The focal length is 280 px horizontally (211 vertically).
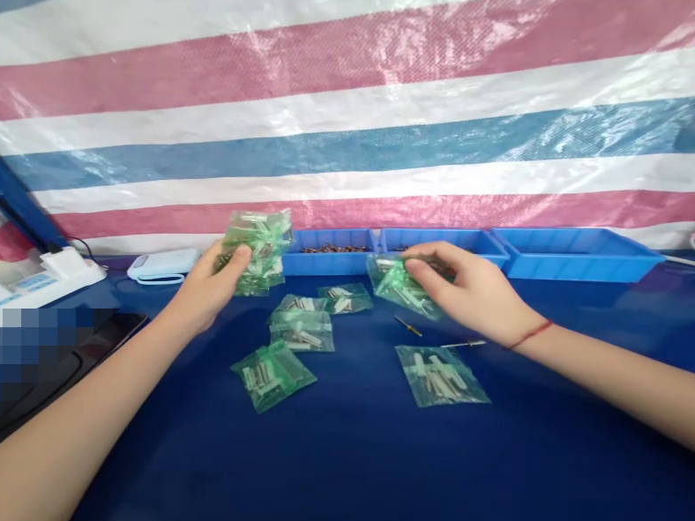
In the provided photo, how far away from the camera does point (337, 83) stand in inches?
12.15

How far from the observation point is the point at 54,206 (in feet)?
1.319

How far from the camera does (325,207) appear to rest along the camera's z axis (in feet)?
1.496

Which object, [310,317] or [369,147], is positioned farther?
[369,147]

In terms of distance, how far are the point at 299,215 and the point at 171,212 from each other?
23.9 cm

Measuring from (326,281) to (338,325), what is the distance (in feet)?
0.323

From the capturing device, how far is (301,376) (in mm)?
251

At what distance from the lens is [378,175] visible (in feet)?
1.378

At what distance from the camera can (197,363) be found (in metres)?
0.274

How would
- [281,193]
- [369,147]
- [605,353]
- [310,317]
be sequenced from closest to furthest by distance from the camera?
[605,353], [310,317], [369,147], [281,193]

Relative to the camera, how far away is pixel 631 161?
40.0cm

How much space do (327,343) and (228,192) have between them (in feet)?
1.163

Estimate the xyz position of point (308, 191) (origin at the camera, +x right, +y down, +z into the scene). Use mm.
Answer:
(-66, -150, 445)

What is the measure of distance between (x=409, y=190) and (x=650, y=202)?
12.16 inches

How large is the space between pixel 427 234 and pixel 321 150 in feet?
0.744

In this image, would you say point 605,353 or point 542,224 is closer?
point 605,353

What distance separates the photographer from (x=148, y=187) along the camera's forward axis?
1.402 feet

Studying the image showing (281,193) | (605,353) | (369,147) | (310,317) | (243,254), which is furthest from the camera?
(281,193)

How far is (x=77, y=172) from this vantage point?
0.375 meters

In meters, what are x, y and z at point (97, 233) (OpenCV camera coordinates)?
(-0.479, -0.068, 0.463)

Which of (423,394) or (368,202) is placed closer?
(423,394)

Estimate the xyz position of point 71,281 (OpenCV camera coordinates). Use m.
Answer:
(-0.397, 0.042, 0.347)

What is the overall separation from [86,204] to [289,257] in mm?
392
